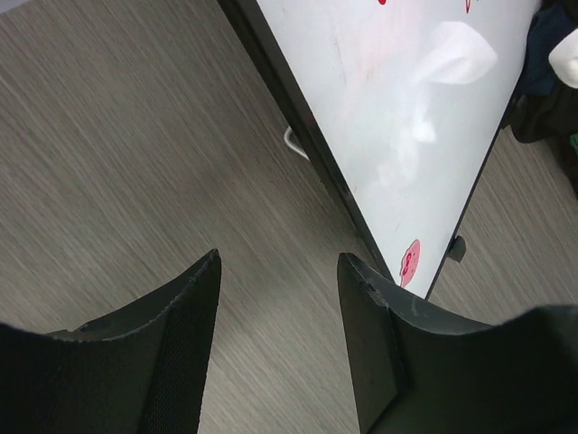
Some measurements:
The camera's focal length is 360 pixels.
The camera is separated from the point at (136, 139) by 24.5 centimeters.
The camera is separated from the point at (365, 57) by 11.0 centimeters.
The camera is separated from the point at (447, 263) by 32.1 centimeters.
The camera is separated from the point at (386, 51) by 11.9 centimeters.
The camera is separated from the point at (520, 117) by 33.7 centimeters.
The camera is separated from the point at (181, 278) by 11.4 centimeters.
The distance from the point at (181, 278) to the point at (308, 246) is 17.4 centimeters.
